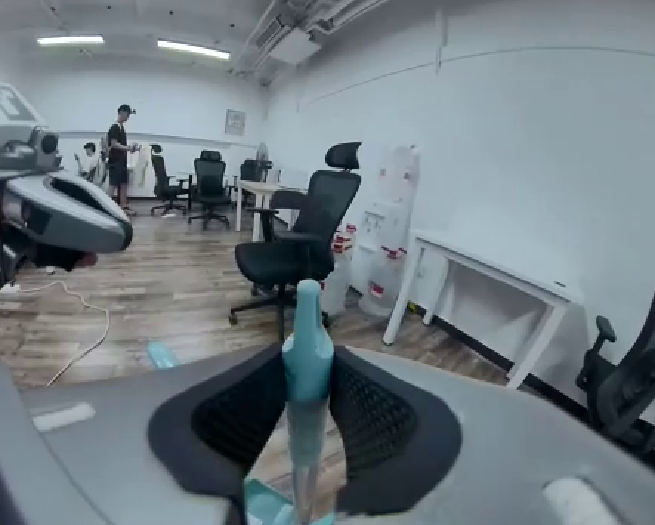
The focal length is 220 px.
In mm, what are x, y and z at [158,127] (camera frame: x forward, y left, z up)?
(3300, 3393, 2677)

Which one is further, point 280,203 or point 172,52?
point 172,52

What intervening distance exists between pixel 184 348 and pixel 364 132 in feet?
7.896

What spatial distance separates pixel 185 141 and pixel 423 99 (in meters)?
4.548

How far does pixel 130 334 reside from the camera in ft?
3.197

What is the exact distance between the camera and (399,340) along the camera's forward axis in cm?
147.3

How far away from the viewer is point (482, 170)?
49.98 inches

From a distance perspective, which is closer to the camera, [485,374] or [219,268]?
[485,374]

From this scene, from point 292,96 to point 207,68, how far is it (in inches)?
84.22

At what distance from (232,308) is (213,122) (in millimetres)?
4542

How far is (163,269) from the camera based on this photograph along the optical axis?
5.505 feet

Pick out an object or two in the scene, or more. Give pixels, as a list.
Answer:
- pan (278, 521)

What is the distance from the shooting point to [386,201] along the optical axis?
173.2 cm

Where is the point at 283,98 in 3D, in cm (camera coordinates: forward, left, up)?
(358.2, 81.7, 315.9)

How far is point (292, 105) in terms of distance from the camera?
3.324 m

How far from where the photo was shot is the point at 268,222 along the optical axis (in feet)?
4.895

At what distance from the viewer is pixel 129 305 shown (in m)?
1.168

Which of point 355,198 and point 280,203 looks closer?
point 280,203
